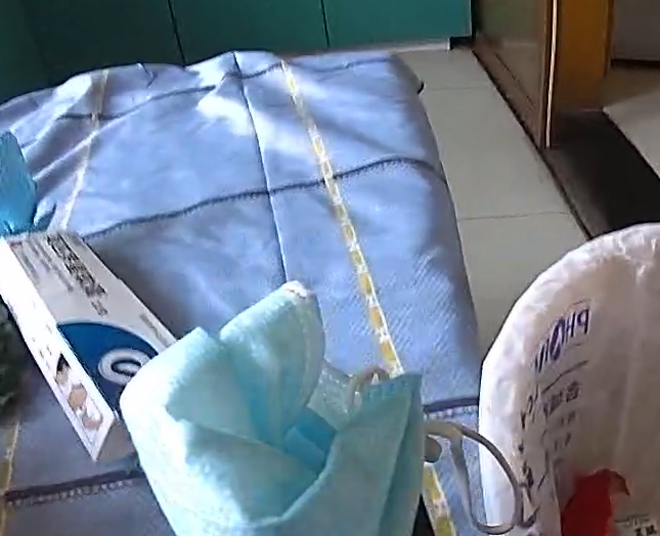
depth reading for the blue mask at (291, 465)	8.8 cm
